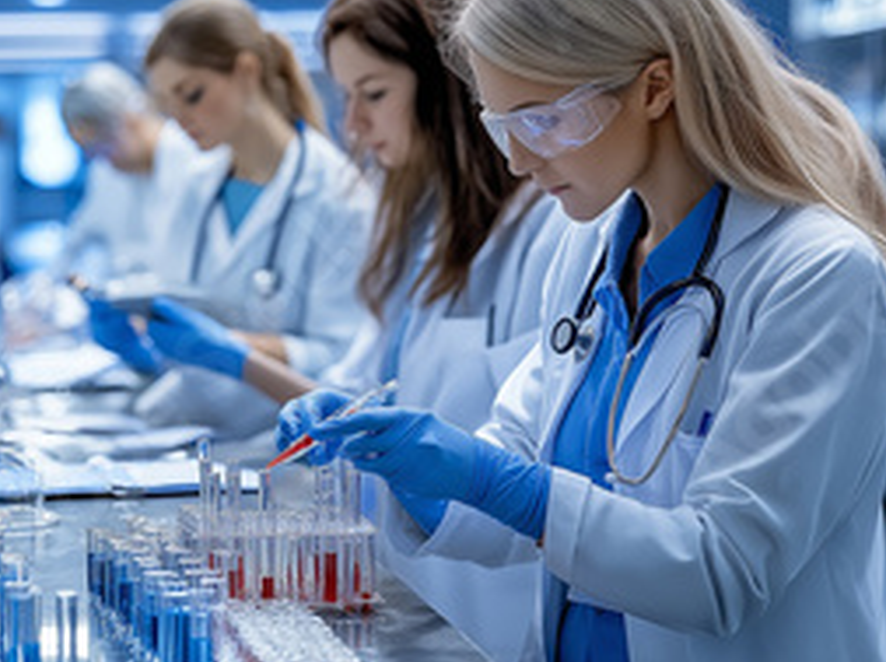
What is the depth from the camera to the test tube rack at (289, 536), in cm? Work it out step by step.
Edge pixels: (179, 537), (375, 537)
Actual span parallel to the image plane ≈ 20.7 cm
Span in pixels = 375 − 179 = 196 px
Focal length ≈ 1650 px
Depth = focal length × actual span ÷ span in pixels = 1650 × 20.7 ÷ 196 = 174.3 cm
